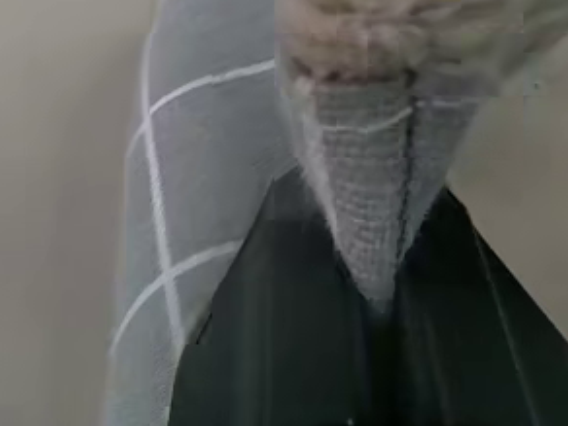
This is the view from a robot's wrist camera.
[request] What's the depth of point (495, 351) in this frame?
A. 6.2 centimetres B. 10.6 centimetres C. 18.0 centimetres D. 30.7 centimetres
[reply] A. 6.2 centimetres
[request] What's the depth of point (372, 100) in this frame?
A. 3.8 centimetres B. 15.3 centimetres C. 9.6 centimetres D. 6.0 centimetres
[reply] D. 6.0 centimetres
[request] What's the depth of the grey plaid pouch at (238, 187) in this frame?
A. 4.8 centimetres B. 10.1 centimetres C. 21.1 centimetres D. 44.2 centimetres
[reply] B. 10.1 centimetres
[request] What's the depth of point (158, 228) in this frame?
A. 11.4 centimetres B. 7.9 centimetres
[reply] A. 11.4 centimetres
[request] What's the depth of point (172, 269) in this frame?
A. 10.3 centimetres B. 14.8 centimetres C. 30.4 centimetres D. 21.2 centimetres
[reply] A. 10.3 centimetres
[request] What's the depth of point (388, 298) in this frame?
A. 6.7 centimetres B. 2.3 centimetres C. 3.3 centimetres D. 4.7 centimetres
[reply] A. 6.7 centimetres
